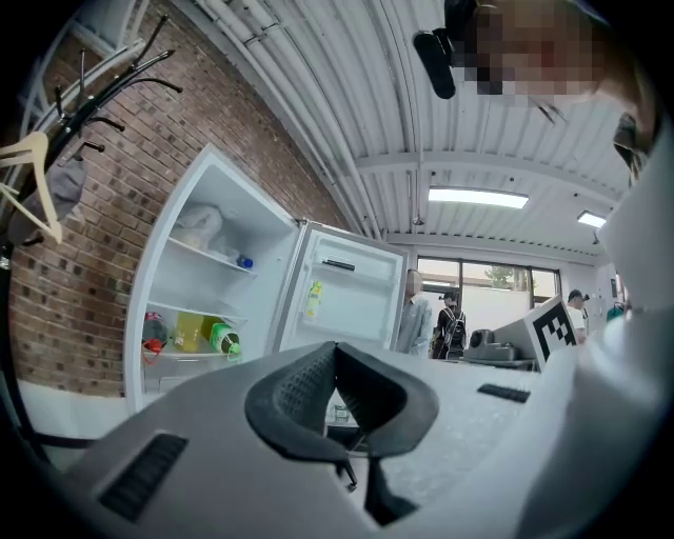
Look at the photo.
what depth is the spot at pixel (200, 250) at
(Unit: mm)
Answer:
534 millimetres.
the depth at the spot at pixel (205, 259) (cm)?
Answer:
69.2 centimetres.
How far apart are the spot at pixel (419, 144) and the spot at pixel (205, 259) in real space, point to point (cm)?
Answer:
190.5 centimetres.
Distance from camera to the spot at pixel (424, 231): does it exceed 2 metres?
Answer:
Yes.
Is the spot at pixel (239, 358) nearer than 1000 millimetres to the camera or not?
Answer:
Yes.
